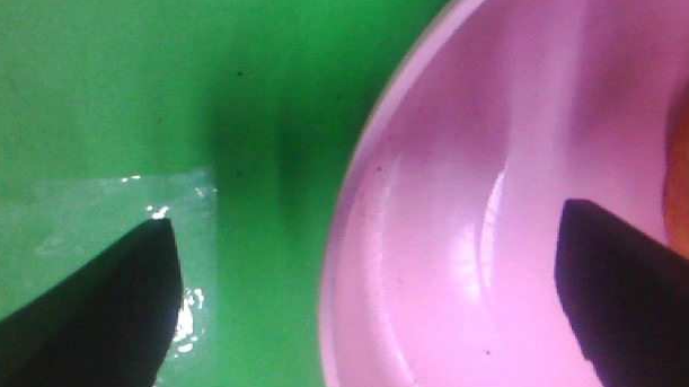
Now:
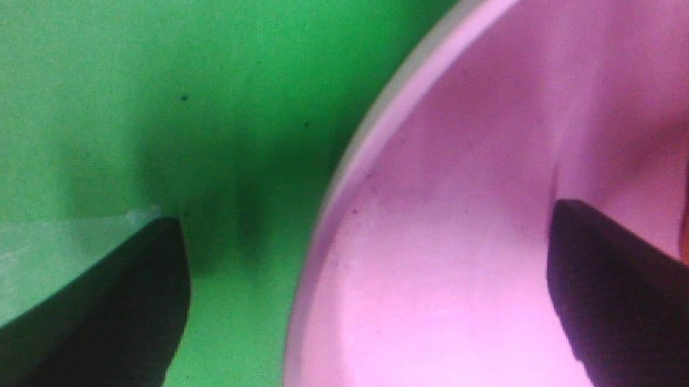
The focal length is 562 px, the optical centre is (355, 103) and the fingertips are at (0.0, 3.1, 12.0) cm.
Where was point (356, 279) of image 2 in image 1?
[381, 230]
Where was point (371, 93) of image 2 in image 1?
[389, 69]
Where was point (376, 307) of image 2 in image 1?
[397, 257]
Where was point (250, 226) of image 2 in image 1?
[290, 184]
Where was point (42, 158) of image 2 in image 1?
[121, 123]
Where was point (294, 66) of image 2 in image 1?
[330, 47]
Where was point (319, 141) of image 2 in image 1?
[349, 110]
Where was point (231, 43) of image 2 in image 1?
[279, 28]
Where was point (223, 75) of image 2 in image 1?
[272, 54]
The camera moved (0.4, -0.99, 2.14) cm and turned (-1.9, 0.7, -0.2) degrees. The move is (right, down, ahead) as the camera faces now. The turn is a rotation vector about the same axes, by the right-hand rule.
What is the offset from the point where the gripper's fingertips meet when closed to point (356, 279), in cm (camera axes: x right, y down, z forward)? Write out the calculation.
In image 1: (381, 230)
Lens distortion: small
With the camera's turn undone = (381, 230) rotated by (1.9, -0.7, 0.2) degrees = (374, 211)
Parallax in y = 211 − 279 = -68 px
Pixels from centre = 211 − 103 = 108 px
Depth = (focal length × move down − pixels from centre × move ahead) ÷ parallax = (562 × (-0.99) − 108 × 2.14) ÷ (-68) = (-556.38 − 231.12) ÷ (-68) = -787.5 ÷ (-68) = 11.6 cm
Right of the camera = (x − centre x) × depth ÷ focal length = (356 − 355) × 11.6 ÷ 562 = 0.0 cm
Down from the camera = (y − centre y) × depth ÷ focal length = (279 − 103) × 11.6 ÷ 562 = 3.6 cm
Offset = (right, down, depth) − fingertips = (0.0, 3.6, 11.6) − (0.0, 3.1, 12.0) = (0.0, 0.5, -0.4) cm
Between the fingers? yes
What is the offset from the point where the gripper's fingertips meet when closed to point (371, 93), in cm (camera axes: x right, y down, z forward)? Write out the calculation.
In image 1: (389, 69)
Lens distortion: small
With the camera's turn undone = (389, 69) rotated by (1.9, -0.7, 0.2) degrees = (382, 50)
Parallax in y = 50 − 93 = -43 px
Pixels from centre = 50 − 103 = -53 px
Depth = (focal length × move down − pixels from centre × move ahead) ÷ parallax = (562 × (-0.99) − (-53) × 2.14) ÷ (-43) = (-556.38 − (-113.42)) ÷ (-43) = -442.96 ÷ (-43) = 10.3 cm
Right of the camera = (x − centre x) × depth ÷ focal length = (371 − 355) × 10.3 ÷ 562 = 0.3 cm
Down from the camera = (y − centre y) × depth ÷ focal length = (93 − 103) × 10.3 ÷ 562 = -0.2 cm
Offset = (right, down, depth) − fingertips = (0.3, -0.2, 10.3) − (0.0, 3.1, 12.0) = (0.3, -3.3, -1.7) cm
Between the fingers? no
